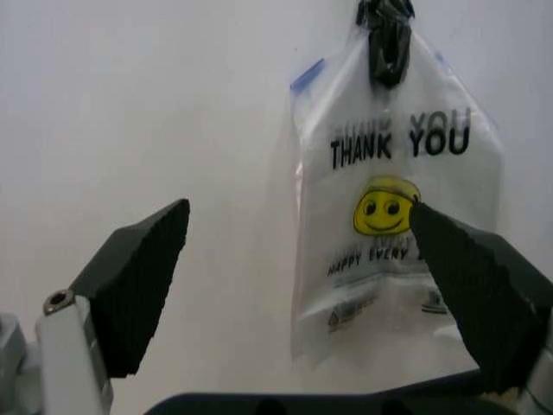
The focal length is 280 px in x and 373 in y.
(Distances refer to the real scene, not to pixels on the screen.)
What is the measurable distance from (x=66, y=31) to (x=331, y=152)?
0.36 m

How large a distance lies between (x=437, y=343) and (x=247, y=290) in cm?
39.6

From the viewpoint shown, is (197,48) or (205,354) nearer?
(197,48)

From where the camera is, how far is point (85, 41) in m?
0.37

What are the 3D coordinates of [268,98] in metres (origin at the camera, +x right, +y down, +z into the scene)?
(-0.010, -0.124, 0.421)

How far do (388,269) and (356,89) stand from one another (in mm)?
231

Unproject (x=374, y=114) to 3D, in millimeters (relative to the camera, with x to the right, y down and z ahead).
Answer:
(152, -108, 431)

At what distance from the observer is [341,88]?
0.38 meters

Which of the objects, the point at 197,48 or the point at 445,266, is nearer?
the point at 445,266

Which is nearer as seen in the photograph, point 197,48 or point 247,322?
point 197,48

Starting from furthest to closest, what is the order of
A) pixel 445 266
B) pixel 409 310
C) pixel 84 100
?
1. pixel 409 310
2. pixel 84 100
3. pixel 445 266

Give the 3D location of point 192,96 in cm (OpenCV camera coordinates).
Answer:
(-11.9, -12.1, 40.4)

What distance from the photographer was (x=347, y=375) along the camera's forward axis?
55.1cm

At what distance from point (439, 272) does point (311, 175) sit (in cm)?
26.4

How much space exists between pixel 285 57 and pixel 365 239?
0.828ft

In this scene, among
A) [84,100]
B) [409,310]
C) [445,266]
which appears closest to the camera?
[445,266]

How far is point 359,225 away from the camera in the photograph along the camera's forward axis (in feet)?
1.50

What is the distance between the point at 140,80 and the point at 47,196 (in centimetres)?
18.5

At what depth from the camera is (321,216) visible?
0.39 m

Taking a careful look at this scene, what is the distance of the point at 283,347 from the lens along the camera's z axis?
515 mm

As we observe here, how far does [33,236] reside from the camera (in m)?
0.41

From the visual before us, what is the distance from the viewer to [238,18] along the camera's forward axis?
0.39m

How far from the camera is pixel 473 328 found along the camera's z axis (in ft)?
0.29
